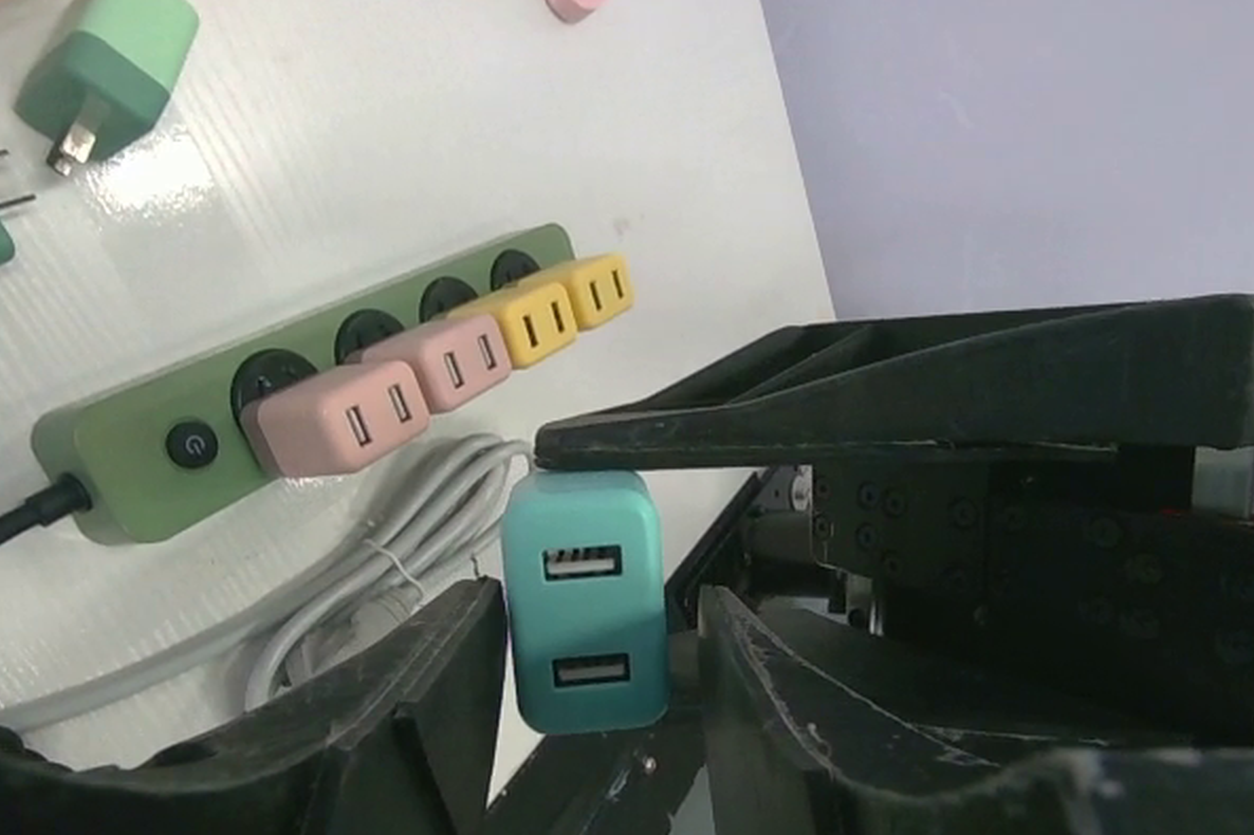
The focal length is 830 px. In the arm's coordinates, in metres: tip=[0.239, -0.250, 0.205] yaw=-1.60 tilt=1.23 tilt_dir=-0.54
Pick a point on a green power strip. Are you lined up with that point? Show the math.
Green power strip: at (159, 453)
Spot straight below the gripper: (125, 575)
Offset right in the image ≈ -0.004 m
Offset up in the image ≈ 0.038 m
Image right, in the arm's axes = (cos(yaw), sin(yaw)) = (cos(-1.60), sin(-1.60)) = (-0.029, -1.000)
Image up, in the arm's axes = (-sin(yaw), cos(yaw)) = (1.000, -0.029)
Move = offset right · image right + offset up · image up = -0.004 · (-0.029, -1.000) + 0.038 · (1.000, -0.029) = (0.038, 0.003) m
Target = tip + move = (0.239, -0.250) + (0.038, 0.003) = (0.277, -0.247) m
Length of the move = √(0.038² + 0.003²) = 0.038 m
Lined up (within 0.02 m)? 0.038 ≥ 0.02, so no
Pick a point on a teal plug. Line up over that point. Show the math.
Teal plug: at (582, 529)
Spot straight below the gripper: (125, 575)
Offset right in the image ≈ -0.016 m (as if seen from straight overhead; perspective puts the point's pixel right of the landing spot)
Offset up in the image ≈ 0.012 m
Image right, in the arm's axes = (cos(yaw), sin(yaw)) = (cos(-1.60), sin(-1.60)) = (-0.029, -1.000)
Image up, in the arm's axes = (-sin(yaw), cos(yaw)) = (1.000, -0.029)
Move = offset right · image right + offset up · image up = -0.016 · (-0.029, -1.000) + 0.012 · (1.000, -0.029) = (0.012, 0.016) m
Target = tip + move = (0.239, -0.250) + (0.012, 0.016) = (0.251, -0.234) m
Length of the move = √(0.012² + 0.016²) = 0.02000 m
Lined up already (within 0.02 m)? 0.02000 ≥ 0.02, so no
